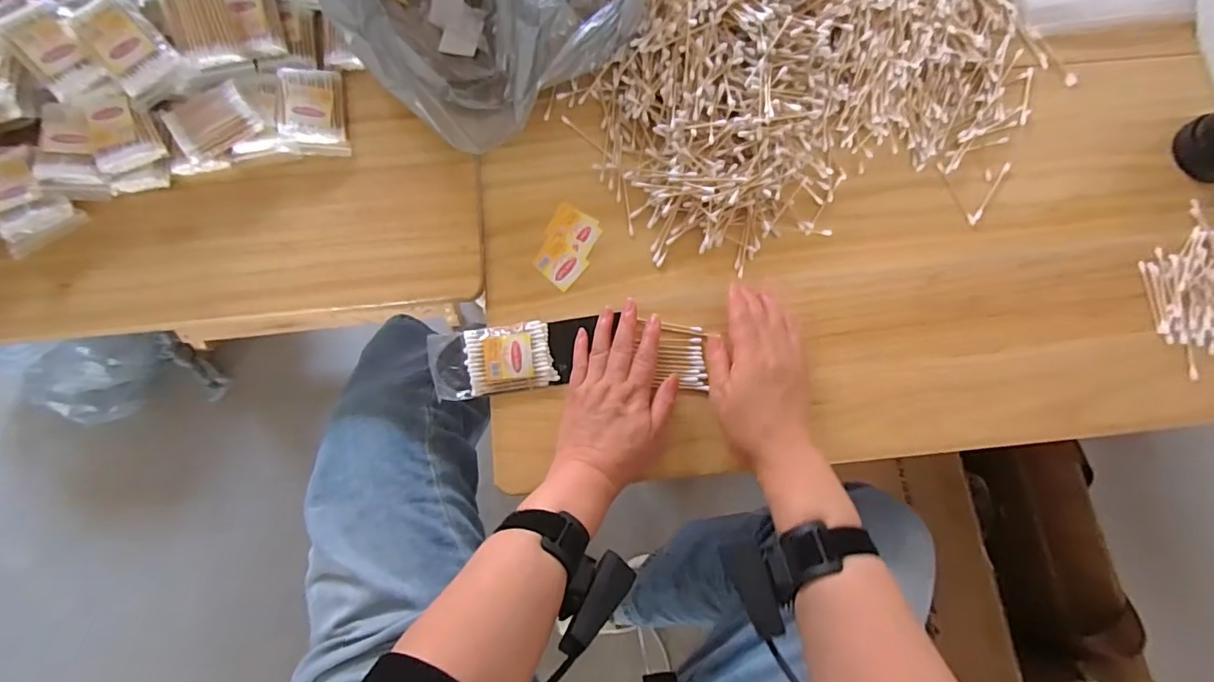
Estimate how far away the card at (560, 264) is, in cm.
51.8
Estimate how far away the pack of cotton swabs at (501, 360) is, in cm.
49.0
